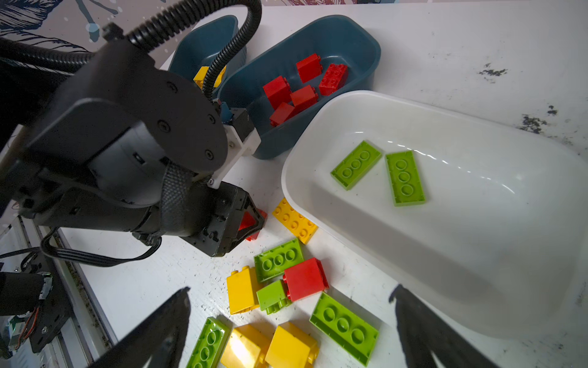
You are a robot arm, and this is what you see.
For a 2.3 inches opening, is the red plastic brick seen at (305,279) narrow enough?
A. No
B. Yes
B. Yes
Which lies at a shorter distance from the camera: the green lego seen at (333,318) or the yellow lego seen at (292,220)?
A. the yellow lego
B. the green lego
B. the green lego
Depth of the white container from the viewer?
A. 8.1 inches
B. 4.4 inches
A. 8.1 inches
